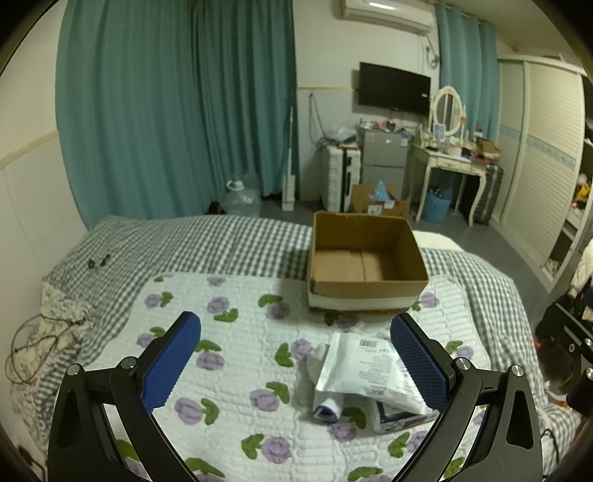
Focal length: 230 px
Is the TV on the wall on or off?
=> The TV's screen is dark, so it looks off.
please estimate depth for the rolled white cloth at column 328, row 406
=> I'd estimate 252 mm.
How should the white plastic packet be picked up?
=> Pinch it gently, without tearing it.
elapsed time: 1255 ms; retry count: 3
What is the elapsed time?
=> The elapsed time is 1255 ms.
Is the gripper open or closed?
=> It is open.
